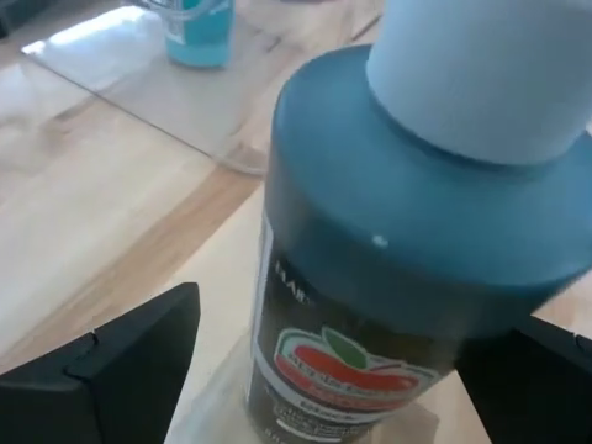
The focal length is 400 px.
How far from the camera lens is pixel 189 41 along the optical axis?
275mm

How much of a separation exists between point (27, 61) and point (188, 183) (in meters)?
0.16

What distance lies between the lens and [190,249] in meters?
0.20

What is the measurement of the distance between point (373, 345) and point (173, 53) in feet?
0.93

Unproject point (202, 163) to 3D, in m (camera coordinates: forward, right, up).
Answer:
(0.235, -0.055, 0.034)

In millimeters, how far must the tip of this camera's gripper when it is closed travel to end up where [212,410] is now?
81

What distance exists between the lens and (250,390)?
0.437ft

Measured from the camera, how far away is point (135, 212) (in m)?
0.21

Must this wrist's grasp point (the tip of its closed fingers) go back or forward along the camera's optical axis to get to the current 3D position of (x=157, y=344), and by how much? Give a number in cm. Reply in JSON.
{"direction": "back", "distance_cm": 3.2}

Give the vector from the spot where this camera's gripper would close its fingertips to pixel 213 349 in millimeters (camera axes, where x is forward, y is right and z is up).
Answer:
(59, -44, -34)

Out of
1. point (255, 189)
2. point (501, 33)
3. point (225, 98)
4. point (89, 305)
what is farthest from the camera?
point (225, 98)

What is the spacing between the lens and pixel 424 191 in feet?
0.17

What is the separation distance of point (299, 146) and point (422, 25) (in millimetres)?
21

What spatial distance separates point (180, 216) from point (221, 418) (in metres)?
0.10

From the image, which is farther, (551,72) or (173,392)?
(173,392)

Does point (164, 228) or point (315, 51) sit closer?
point (164, 228)

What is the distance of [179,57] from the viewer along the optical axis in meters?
0.29

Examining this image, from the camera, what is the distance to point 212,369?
164 mm

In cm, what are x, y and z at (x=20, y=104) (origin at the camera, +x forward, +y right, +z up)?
(24.6, -17.2, 7.3)

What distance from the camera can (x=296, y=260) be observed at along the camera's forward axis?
0.06m

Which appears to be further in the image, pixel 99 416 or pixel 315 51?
pixel 315 51

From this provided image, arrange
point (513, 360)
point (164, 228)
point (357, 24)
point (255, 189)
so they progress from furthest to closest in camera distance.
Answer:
point (357, 24)
point (255, 189)
point (164, 228)
point (513, 360)

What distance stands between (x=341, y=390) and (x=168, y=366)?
0.04 m

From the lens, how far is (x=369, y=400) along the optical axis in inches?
3.24

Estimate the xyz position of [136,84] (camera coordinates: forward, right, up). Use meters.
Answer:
(0.273, -0.110, 0.095)

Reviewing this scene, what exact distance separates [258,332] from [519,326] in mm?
56

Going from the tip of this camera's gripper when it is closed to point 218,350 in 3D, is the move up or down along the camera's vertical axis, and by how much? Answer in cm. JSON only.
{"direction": "down", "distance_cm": 3.5}
